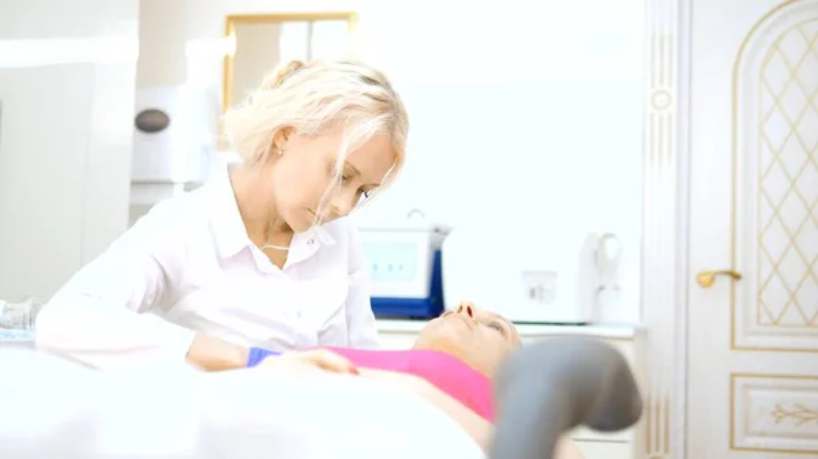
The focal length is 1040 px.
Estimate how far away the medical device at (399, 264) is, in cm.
326.4
